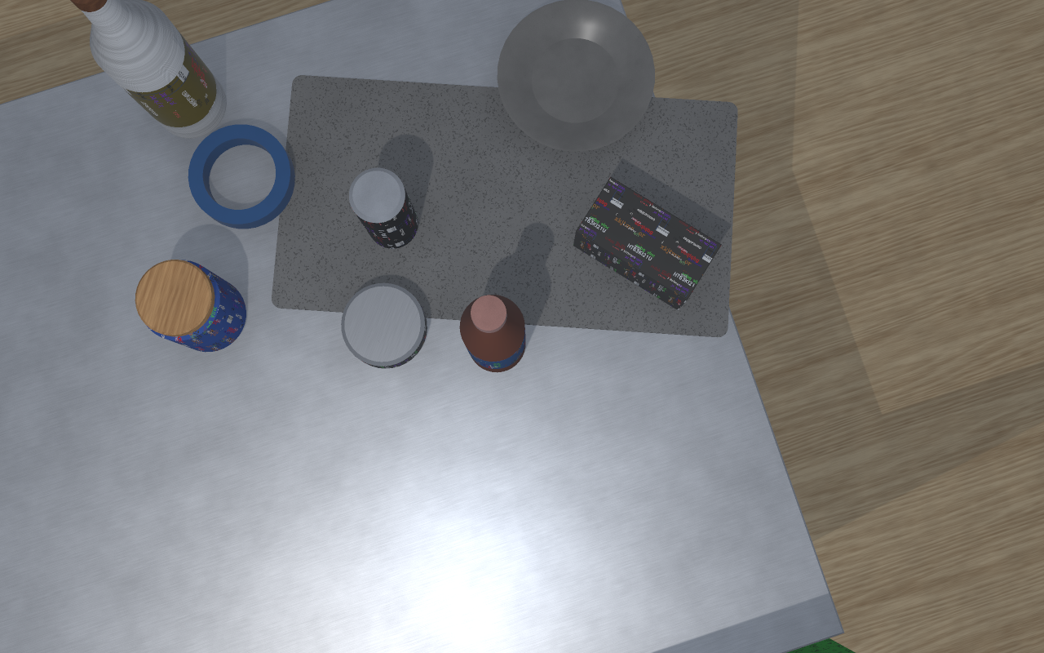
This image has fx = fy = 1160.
lens-to-point (406, 224) distance:
1142 millimetres
direct distance point (744, 292)–the can @ (384, 326):
1096 millimetres
depth at point (296, 415):
1192 millimetres
viewer distance to the can @ (384, 326):
1166 millimetres
the jar @ (190, 305) camera depth:
1078 millimetres
point (175, 315) distance to camera:
1077 millimetres
